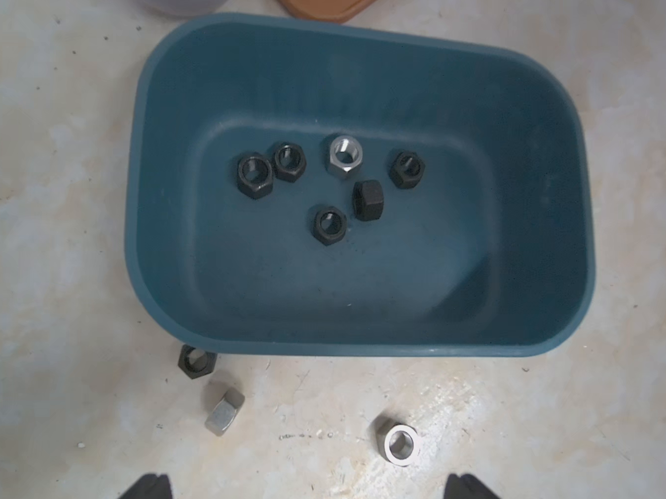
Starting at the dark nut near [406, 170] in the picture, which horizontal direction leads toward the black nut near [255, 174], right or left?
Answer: Left.
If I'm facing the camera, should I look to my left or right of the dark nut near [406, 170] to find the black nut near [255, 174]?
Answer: Right.
